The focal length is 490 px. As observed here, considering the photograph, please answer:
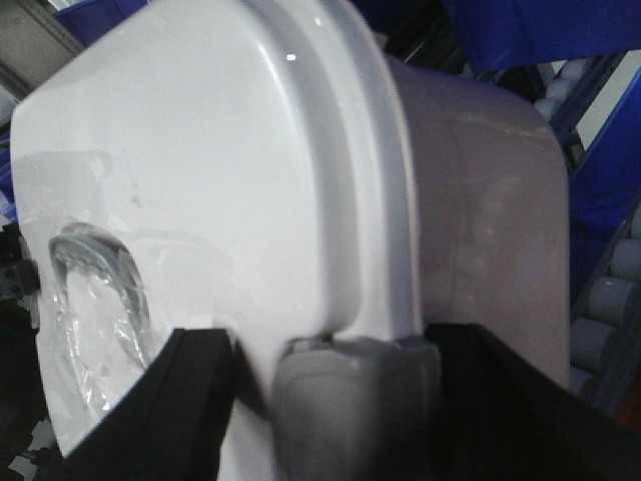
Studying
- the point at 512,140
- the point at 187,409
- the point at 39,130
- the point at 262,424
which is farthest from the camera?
the point at 39,130

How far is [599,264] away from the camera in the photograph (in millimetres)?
349

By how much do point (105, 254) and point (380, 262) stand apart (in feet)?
0.324

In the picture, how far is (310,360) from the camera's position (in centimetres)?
9.1

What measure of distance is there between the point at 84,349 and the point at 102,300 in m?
0.031

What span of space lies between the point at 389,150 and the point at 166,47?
60 mm

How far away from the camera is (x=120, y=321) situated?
15.3 centimetres

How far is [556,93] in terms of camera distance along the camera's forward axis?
528mm

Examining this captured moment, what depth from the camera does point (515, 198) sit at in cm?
13.6

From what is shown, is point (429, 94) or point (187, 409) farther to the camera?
point (429, 94)

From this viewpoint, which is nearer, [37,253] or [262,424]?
[262,424]

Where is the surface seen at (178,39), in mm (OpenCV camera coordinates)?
(-31, -41, 110)

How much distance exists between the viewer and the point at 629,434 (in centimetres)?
6.9

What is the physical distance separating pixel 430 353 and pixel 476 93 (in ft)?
0.282

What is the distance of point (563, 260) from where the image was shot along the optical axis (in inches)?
6.21

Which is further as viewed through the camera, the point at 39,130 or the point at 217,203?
the point at 39,130

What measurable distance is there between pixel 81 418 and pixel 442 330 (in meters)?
0.156

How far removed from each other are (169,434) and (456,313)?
0.072 m

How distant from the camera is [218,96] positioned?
0.103m

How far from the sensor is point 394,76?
9.2 centimetres

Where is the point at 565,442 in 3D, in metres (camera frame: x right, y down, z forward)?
(0.033, 0.029, 0.067)

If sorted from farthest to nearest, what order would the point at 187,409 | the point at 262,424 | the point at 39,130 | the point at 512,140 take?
the point at 39,130, the point at 512,140, the point at 262,424, the point at 187,409

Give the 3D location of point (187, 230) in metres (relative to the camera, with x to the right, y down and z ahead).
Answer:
(-0.032, 0.002, 0.121)
